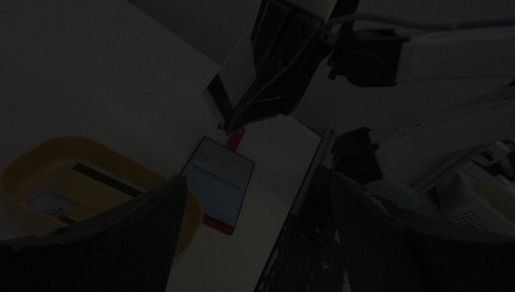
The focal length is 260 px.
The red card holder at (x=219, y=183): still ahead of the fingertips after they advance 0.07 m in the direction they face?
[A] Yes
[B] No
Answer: [A]
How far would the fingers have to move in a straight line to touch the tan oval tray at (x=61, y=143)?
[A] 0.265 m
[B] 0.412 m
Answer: [A]
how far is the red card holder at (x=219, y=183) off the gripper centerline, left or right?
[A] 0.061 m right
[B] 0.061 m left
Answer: [B]
